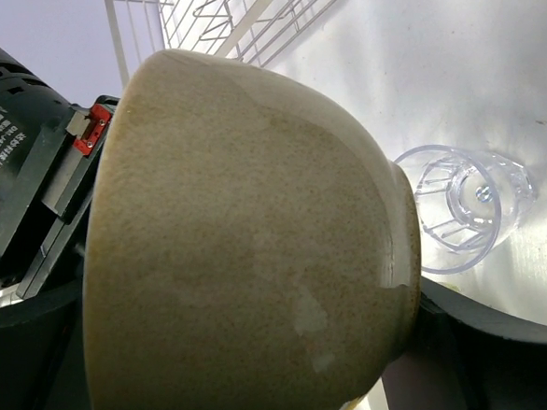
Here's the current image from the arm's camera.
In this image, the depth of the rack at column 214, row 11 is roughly 563 mm.
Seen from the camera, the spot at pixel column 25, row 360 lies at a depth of 69 mm.
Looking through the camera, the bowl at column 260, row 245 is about 68 mm away.
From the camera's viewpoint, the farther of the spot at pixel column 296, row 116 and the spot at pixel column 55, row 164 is the spot at pixel column 55, row 164.
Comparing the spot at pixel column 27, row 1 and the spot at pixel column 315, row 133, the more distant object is the spot at pixel column 27, row 1.
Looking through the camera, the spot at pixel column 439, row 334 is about 79 mm away.
